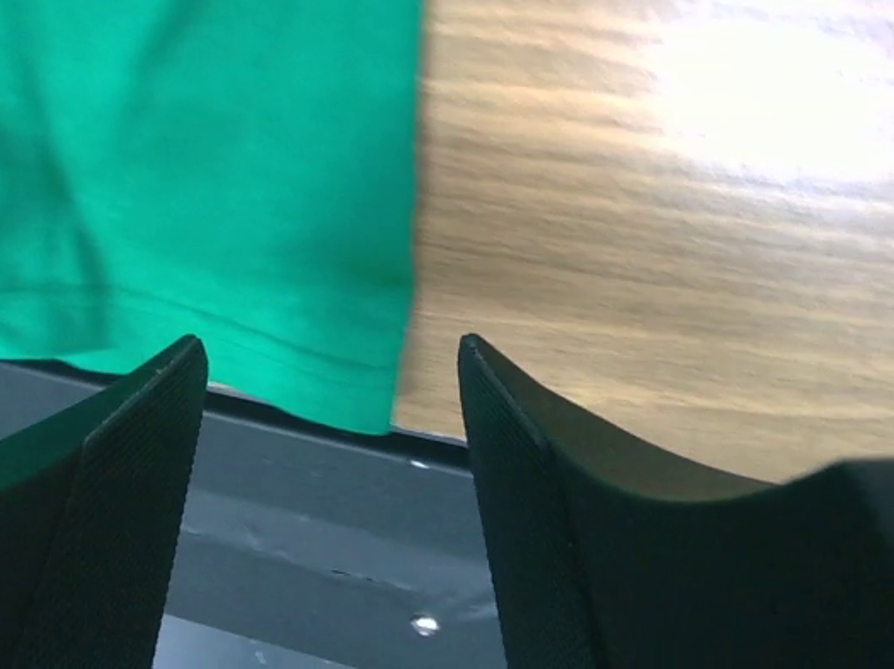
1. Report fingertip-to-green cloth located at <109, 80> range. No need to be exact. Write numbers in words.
Nine centimetres
